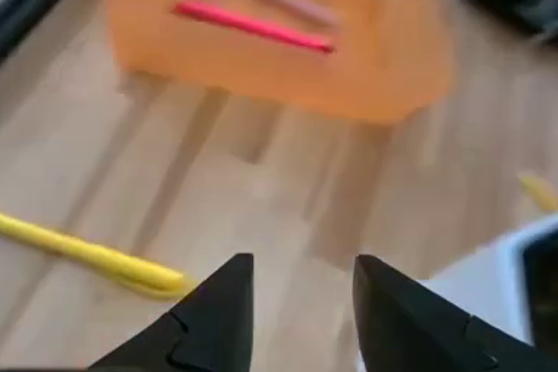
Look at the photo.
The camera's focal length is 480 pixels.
In the pointing direction, the distance still to close between the jaws and the yellow pen at (75, 251) is 6 in.
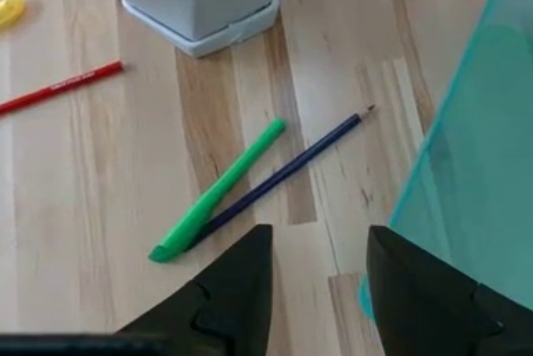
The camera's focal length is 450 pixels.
In the pointing direction, the distance still to close between the jaws and the green pen at (218, 189) is 8 in.
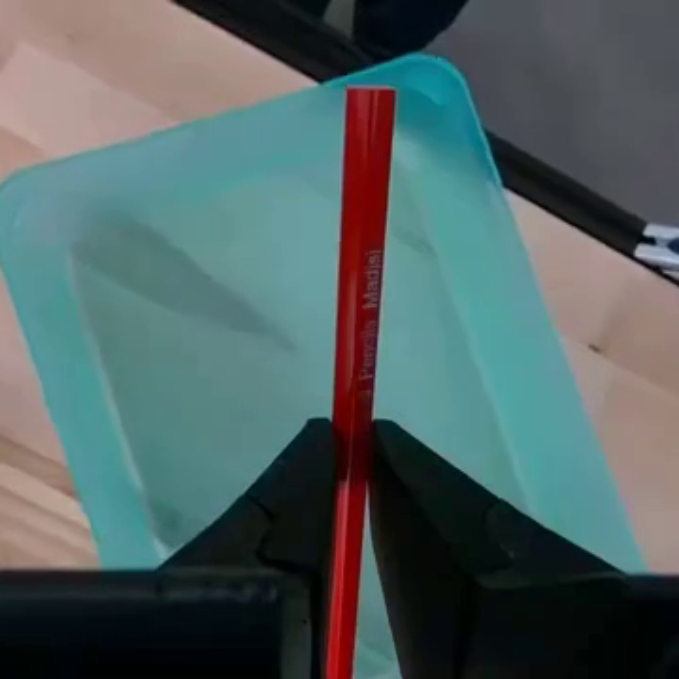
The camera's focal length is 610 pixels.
In the pointing direction, the distance still to close between the jaws and the teal tray at (246, 323) is 7 in.
